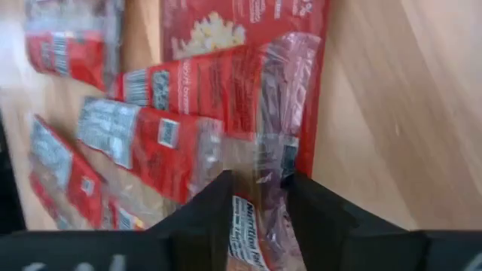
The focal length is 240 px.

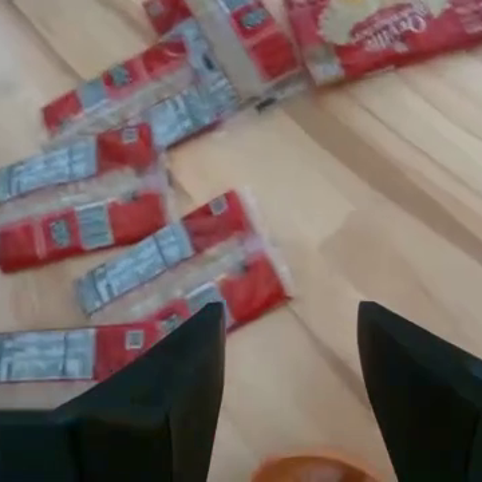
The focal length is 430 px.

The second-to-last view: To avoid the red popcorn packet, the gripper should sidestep right.
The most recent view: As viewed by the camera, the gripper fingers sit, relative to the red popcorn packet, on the left.
